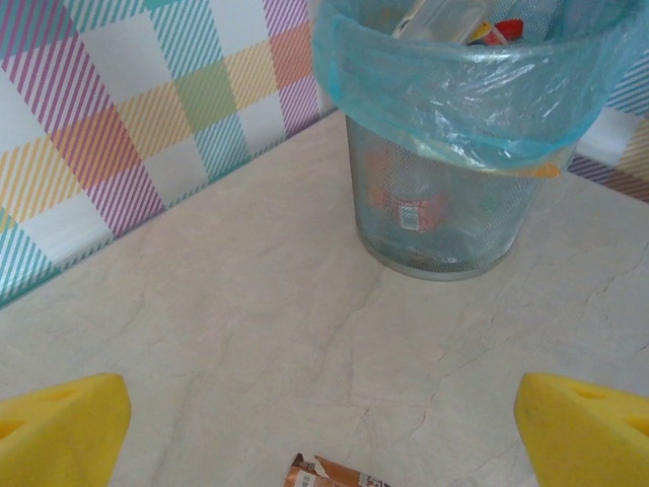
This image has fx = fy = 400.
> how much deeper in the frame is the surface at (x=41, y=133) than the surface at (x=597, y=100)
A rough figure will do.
About 163 millimeters
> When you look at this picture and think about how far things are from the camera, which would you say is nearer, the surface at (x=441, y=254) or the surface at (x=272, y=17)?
The surface at (x=441, y=254)
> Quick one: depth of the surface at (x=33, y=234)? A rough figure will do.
About 524 millimeters
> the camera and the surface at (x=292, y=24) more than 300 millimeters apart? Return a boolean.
True
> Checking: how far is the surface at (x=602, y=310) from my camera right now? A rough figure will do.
About 439 millimeters
